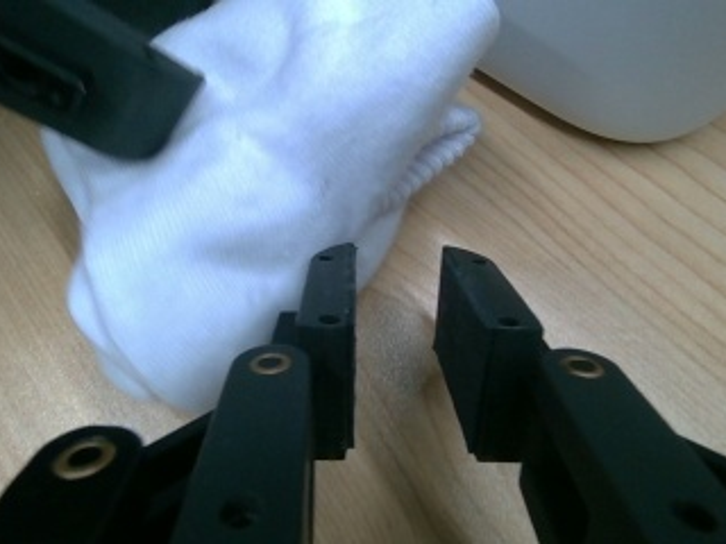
Q1. Given the surface at (146,173) and the surface at (679,255), return the one farther from the camera. Reply in plain English.
A1. It would be the surface at (679,255).

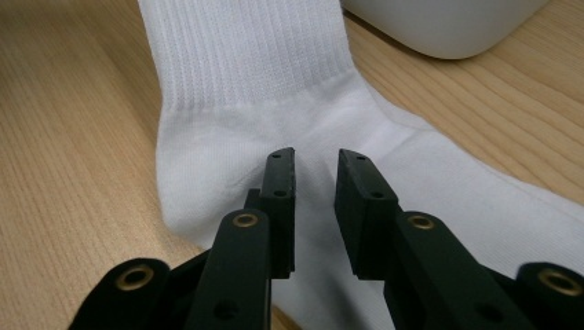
Q2. Given the surface at (400,294) and the surface at (223,58), return the one farther from the camera. Reply in plain English.
A2. It would be the surface at (223,58).

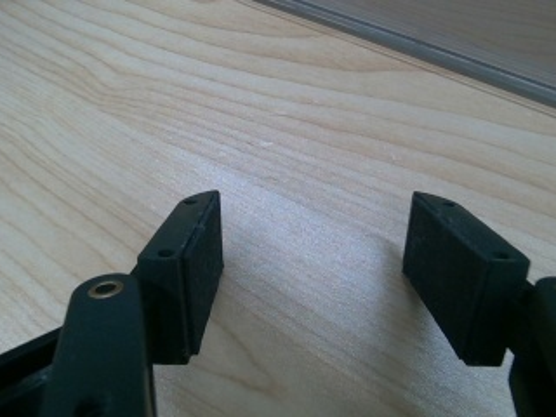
Q3. Given the surface at (285,351) and the surface at (237,136), return the one farther from the camera. Reply in plain English.
A3. It would be the surface at (237,136).

